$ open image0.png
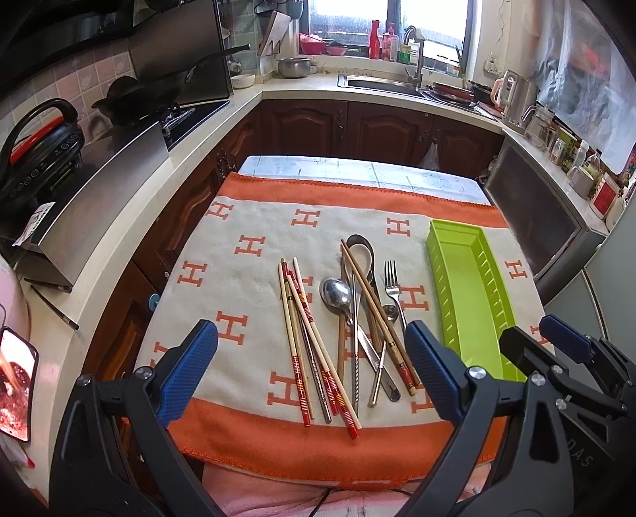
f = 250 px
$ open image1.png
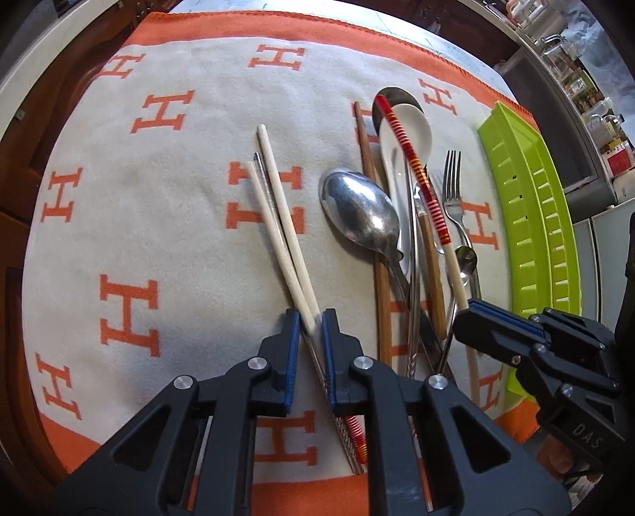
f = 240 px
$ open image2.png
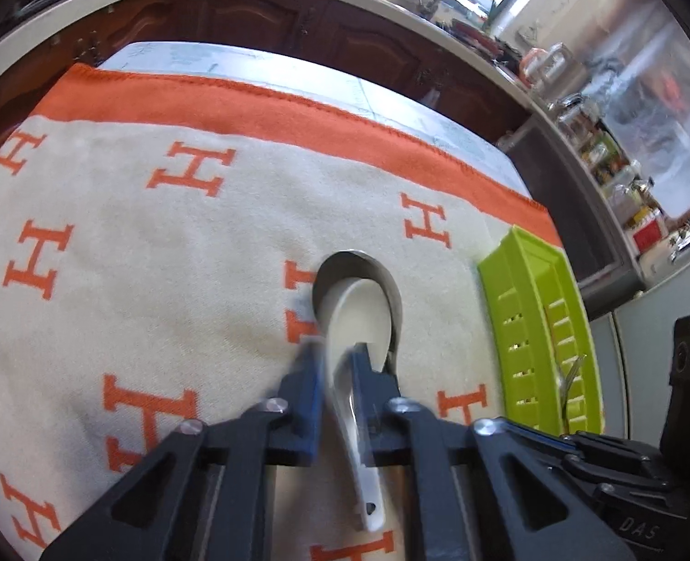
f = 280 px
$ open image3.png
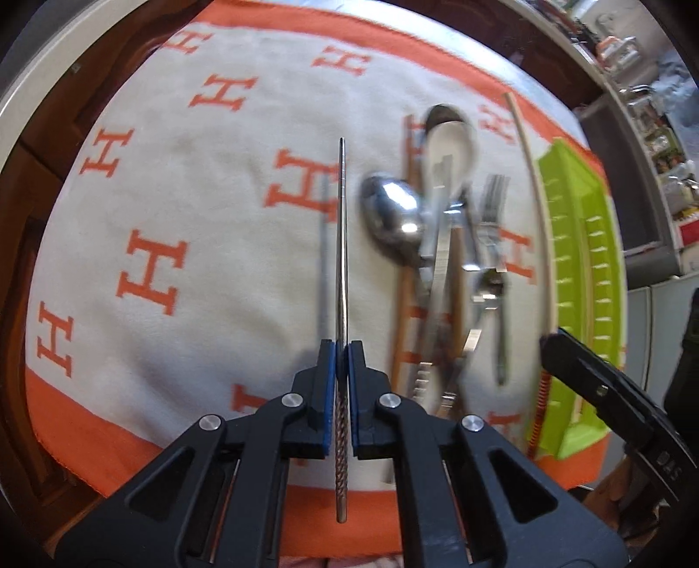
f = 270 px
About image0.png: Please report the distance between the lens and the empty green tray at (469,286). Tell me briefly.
338 millimeters from the camera.

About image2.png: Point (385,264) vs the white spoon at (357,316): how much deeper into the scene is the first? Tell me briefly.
Around 54 millimeters, I think.

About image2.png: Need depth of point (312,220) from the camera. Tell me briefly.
Depth: 161 millimeters.

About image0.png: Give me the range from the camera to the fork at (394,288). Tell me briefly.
About 340 millimeters.

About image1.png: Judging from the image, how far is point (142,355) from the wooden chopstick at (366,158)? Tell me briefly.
Looks like 186 millimeters.

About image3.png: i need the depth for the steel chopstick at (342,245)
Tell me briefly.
Approximately 149 millimeters.

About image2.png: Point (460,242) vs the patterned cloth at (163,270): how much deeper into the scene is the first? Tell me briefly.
Point (460,242) is 103 millimeters farther back.

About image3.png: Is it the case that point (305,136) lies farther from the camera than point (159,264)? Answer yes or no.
yes

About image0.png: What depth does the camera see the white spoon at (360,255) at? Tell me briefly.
355 millimeters, roughly.

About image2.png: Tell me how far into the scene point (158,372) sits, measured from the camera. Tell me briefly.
Its depth is about 94 millimeters.

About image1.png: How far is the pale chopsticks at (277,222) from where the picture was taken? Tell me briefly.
134 millimeters.

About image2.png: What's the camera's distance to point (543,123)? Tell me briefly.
Approximately 610 millimeters.

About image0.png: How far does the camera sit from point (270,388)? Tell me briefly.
249 millimeters.

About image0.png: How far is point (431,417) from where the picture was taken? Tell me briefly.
Point (431,417) sits about 216 millimeters away.

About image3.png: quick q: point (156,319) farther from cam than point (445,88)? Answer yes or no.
no

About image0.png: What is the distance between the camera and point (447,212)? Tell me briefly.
Roughly 461 millimeters.

